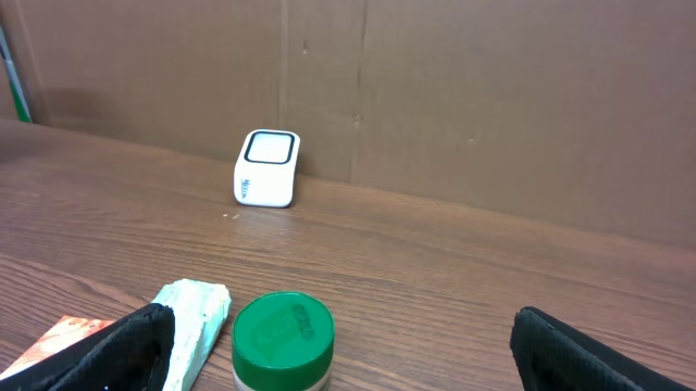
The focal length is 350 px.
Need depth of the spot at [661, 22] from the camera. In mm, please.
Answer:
Roughly 437 millimeters
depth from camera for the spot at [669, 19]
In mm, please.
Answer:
Roughly 434 millimeters
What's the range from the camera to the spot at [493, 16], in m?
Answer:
Roughly 0.487 meters
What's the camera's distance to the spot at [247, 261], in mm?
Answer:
Roughly 418 millimeters
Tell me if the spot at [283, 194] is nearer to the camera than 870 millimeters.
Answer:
Yes
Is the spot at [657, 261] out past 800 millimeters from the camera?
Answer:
No
